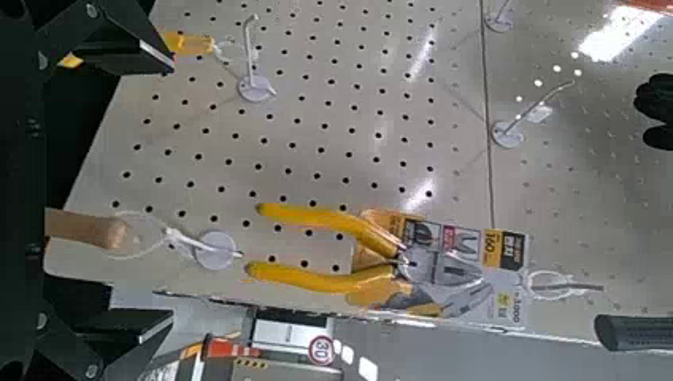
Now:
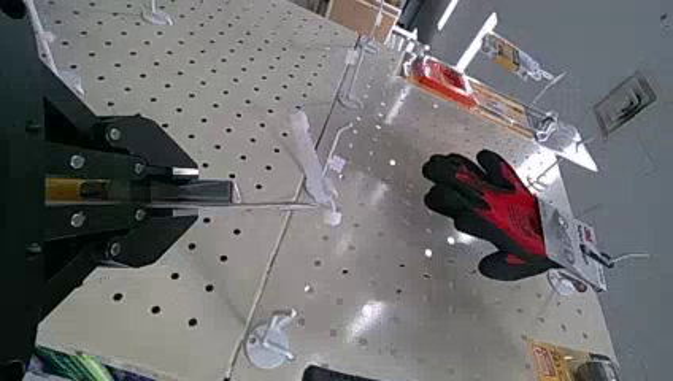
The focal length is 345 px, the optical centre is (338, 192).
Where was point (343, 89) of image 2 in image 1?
[486, 9]
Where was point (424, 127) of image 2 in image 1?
[579, 32]
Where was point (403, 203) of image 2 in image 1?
[583, 131]
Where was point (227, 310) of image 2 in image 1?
hidden
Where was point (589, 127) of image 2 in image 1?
out of view
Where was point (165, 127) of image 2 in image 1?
[356, 109]
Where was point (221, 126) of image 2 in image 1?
[398, 92]
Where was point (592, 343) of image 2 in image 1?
out of view
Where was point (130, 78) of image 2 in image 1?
[301, 63]
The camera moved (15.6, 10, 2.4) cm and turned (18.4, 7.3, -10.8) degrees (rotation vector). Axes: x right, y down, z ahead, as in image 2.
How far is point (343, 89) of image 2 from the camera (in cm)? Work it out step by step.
Same point in image 1: (486, 9)
Lens distortion: small
With the camera's turn undone = (486, 9) rotated by (-18.4, -7.3, 10.8) degrees = (443, 160)
Shift in x = 443 − 343 = 100 px
Pixels from centre = 443 − 338 = 105 px
Depth = (focal length × move right − pixels from centre × move ahead) / shift = (345 × 15.6 − 105 × 2.4) / 100 = (5382 − 252) / 100 = 5130 / 100 = 51.3 cm
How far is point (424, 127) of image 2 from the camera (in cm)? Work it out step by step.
Same point in image 1: (579, 32)
Lens distortion: small
With the camera's turn undone = (579, 32) rotated by (-18.4, -7.3, 10.8) degrees = (518, 195)
Shift in x = 518 − 424 = 94 px
Pixels from centre = 518 − 338 = 180 px
Depth = (focal length × move right − pixels from centre × move ahead) / shift = (345 × 15.6 − 180 × 2.4) / 94 = (5382 − 432) / 94 = 4950 / 94 = 52.7 cm
